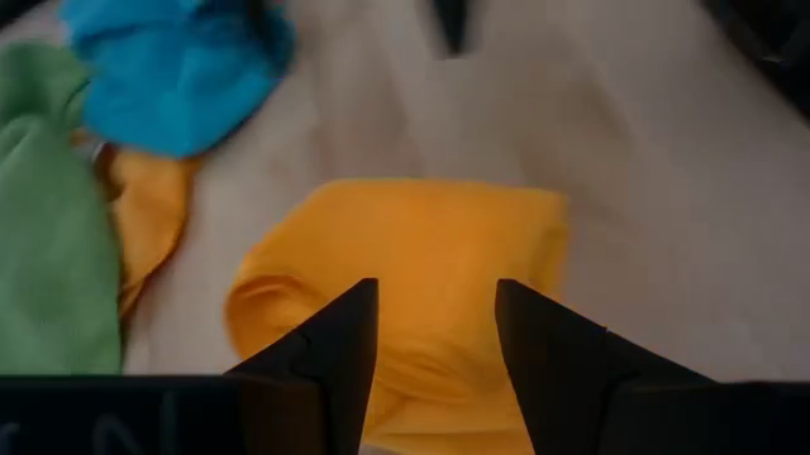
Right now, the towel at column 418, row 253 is 5.4 cm from the gripper tips.
